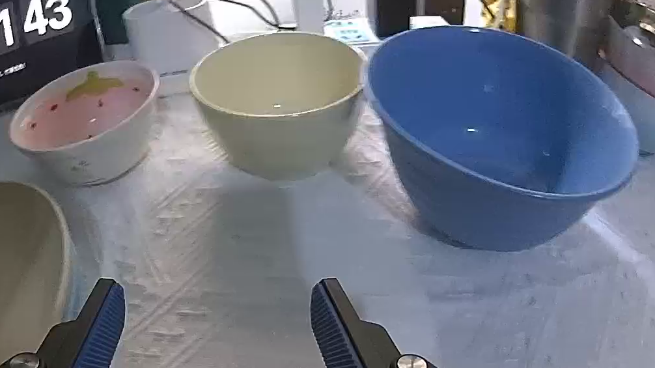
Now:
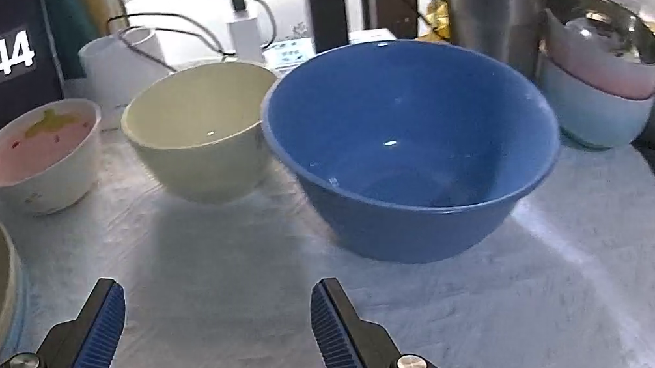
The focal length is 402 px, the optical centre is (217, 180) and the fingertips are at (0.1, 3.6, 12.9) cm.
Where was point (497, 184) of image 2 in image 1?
[571, 180]
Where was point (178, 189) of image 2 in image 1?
[246, 163]
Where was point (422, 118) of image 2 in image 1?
[507, 108]
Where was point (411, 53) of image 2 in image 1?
[498, 42]
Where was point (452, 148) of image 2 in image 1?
[527, 142]
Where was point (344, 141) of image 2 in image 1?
[427, 123]
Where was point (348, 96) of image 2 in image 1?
[435, 77]
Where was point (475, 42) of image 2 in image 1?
[546, 39]
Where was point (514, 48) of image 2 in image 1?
[580, 49]
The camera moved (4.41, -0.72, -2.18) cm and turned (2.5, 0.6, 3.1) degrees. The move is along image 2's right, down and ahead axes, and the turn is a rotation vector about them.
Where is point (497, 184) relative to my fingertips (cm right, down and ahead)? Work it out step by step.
Match in image 1: (571, 180)
Lens distortion: too large to triangulate
Estimated depth ≈ 20.2 cm
Right of the camera ≈ 17.2 cm
Down from the camera ≈ 0.3 cm
From the fingertips = (right, down, depth) − fingertips = (17.2, 0.3, 20.2) − (0.1, 3.6, 12.9) = (17.1, -3.3, 7.3) cm
If I closed now, would that point be between the fingertips? no
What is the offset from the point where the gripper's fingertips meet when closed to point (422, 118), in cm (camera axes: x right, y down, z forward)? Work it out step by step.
Match in image 1: (507, 108)
Lens distortion: too large to triangulate
Estimated depth ≈ 25.1 cm
Right of the camera ≈ 14.3 cm
Down from the camera ≈ -4.3 cm
From the fingertips = (right, down, depth) − fingertips = (14.3, -4.3, 25.1) − (0.1, 3.6, 12.9) = (14.2, -7.9, 12.2) cm
If I closed now, would that point be between the fingertips? no
